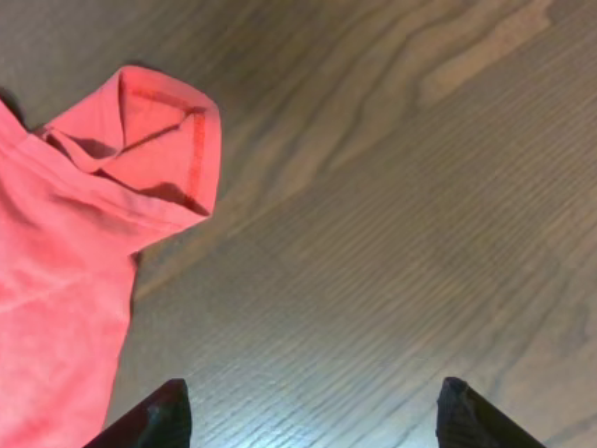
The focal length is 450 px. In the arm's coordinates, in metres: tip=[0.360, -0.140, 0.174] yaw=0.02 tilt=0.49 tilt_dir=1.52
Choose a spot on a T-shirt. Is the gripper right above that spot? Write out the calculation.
T-shirt: pixel (17, 214)
Spot straight below the gripper: (302, 324)
Gap right in the picture ≈ -0.173 m
Gap up in the picture ≈ 0.066 m
Picture right, in the arm's axes = (cos(yaw), sin(yaw)) = (cos(0.02), sin(0.02)) = (1.000, 0.020)
Picture up, in the arm's axes = (-sin(yaw), cos(yaw)) = (-0.020, 1.000)
Move = gap right × picture right + gap up × picture up = -0.173 × (1.000, 0.020) + 0.066 × (-0.020, 1.000) = (-0.174, 0.063) m
Goal = tip + move = (0.360, -0.140) + (-0.174, 0.063) = (0.186, -0.077) m
Length of the move = √((-0.174)² + 0.063²) = 0.185 m
Lined up (within 0.02 m)? 0.185 ≥ 0.02, so no
